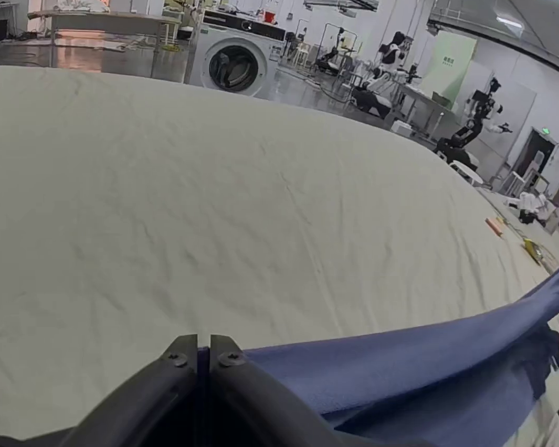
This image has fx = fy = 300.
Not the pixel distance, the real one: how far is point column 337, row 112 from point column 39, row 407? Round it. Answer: 178 in
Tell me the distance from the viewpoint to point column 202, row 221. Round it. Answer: 15 in
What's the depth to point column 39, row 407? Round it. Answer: 6 in
